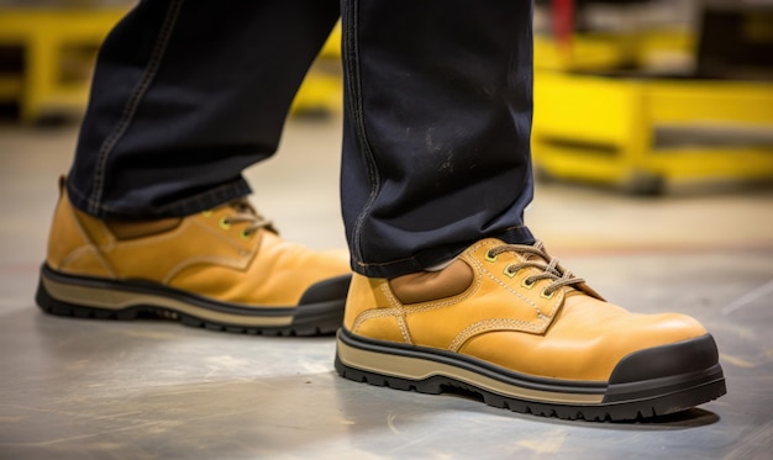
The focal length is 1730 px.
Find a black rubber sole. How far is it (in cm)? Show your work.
Position in the image: (531, 389)
Opposite edges: (335, 363), (724, 392)
Span in pixels = √((724 − 335)² + (392 − 363)²) = 390 px
Real span ≈ 29.4 cm
Depth = focal length × real span / span in pixels = 1730 × 29.4 / 390 = 130.4 cm
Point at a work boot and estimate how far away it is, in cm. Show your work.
Position in the image: (525, 339)
Opposite edges: (347, 313), (721, 369)
Span in pixels = √((721 − 347)² + (369 − 313)²) = 378 px
Real span ≈ 29.1 cm
Depth = focal length × real span / span in pixels = 1730 × 29.1 / 378 = 133.2 cm
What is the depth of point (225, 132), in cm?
154.7
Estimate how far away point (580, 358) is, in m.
1.291
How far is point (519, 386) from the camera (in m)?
1.314
